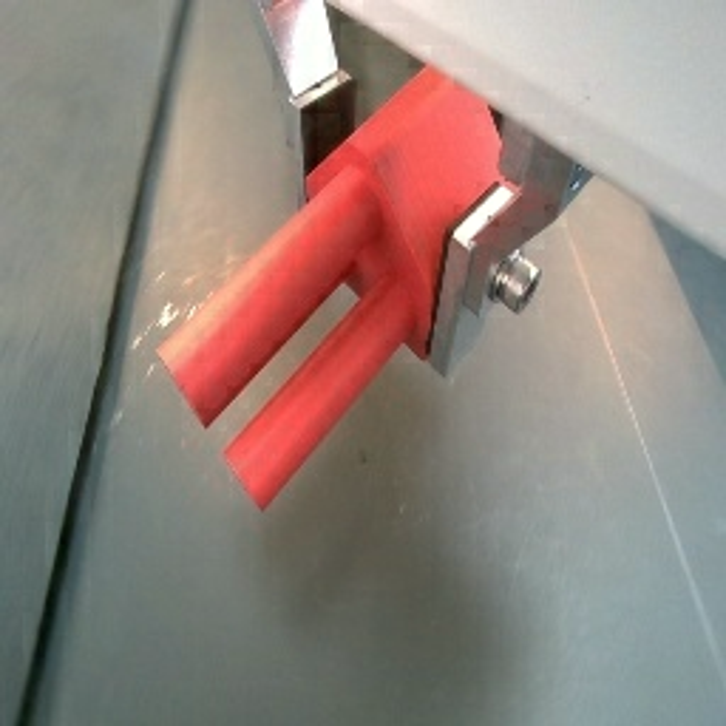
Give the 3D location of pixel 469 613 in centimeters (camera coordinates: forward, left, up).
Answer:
(16.8, -4.4, -7.1)

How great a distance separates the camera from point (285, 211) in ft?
0.88

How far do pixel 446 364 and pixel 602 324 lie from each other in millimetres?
123

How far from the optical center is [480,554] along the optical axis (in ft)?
0.58

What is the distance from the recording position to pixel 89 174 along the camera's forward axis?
253 millimetres

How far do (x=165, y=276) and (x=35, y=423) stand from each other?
0.295 feet

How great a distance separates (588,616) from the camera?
0.16 metres

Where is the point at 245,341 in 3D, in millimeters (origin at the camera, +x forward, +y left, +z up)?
(114, 28, 5)

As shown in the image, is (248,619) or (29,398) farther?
(29,398)

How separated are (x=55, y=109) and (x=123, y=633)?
0.22 m

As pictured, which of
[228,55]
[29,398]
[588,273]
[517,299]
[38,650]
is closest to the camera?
[517,299]

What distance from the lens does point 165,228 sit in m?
0.27

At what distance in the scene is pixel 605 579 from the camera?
16.9 centimetres

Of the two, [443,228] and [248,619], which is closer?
[443,228]

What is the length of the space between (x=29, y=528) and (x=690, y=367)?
11.51 inches

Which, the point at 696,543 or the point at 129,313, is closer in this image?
the point at 696,543

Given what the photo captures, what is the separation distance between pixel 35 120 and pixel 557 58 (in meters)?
0.28

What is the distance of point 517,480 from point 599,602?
0.04m

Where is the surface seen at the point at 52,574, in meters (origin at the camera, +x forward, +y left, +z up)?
(0.181, 0.125, -0.065)

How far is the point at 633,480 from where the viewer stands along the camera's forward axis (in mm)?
184

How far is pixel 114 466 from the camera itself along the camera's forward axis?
0.674ft

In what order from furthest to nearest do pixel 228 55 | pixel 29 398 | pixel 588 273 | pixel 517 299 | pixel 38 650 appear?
pixel 228 55 → pixel 588 273 → pixel 29 398 → pixel 38 650 → pixel 517 299

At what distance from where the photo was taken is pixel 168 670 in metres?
0.17
